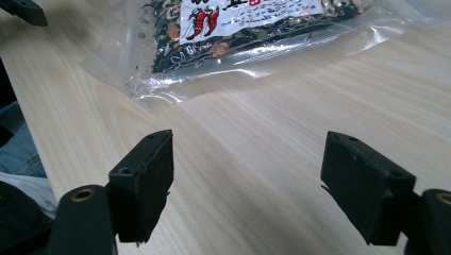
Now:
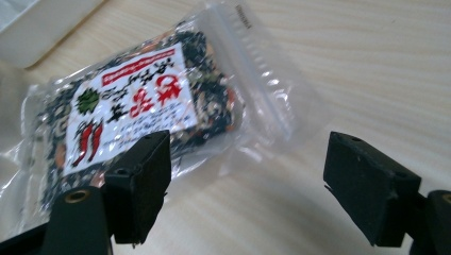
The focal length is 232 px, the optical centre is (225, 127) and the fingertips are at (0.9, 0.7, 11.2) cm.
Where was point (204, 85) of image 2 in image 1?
out of view
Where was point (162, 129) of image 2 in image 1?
[287, 13]
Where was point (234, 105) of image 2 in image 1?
[362, 2]
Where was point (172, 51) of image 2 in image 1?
out of view
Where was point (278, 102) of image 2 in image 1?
out of view
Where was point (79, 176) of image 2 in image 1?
[195, 47]
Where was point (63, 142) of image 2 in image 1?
[176, 23]
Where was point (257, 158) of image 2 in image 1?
[398, 32]
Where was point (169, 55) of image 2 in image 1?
out of view
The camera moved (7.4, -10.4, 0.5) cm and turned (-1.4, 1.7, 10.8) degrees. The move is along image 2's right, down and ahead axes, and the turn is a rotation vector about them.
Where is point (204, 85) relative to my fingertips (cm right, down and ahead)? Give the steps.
In image 1: out of view, so can't triangulate
Depth ≈ 18.5 cm
Right of the camera = (x − centre x) × depth / focal length = (204 − 225) × 18.5 / 232 = -1.7 cm
Down from the camera = (y − centre y) × depth / focal length = (85 − 127) × 18.5 / 232 = -3.3 cm
From the fingertips = (right, down, depth) − fingertips = (-1.7, -3.3, 18.5) − (0.9, 0.7, 11.2) = (-2.6, -4.0, 7.3) cm
Between the fingers? no
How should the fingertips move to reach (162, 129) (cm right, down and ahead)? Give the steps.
In image 1: (287, 13)
Lens distortion: small
With the camera's turn undone = (287, 13) rotated by (1.4, -1.7, -10.8) degrees = (257, -2)
Disparity in y = -2 − 129 = -131 px
Pixels from centre = -2 − 127 = -129 px
Depth = (focal length × move down − pixels from centre × move ahead) / disparity = (232 × (-10.4) − (-129) × 0.5) / (-131) = (-2412.8 − (-64.5)) / (-131) = -2348.3 / (-131) = 17.9 cm
Right of the camera = (x − centre x) × depth / focal length = (162 − 225) × 17.9 / 232 = -4.9 cm
Down from the camera = (y − centre y) × depth / focal length = (129 − 127) × 17.9 / 232 = 0.2 cm
From the fingertips = (right, down, depth) − fingertips = (-4.9, 0.2, 17.9) − (0.9, 0.7, 11.2) = (-5.8, -0.5, 6.7) cm
Between the fingers? no
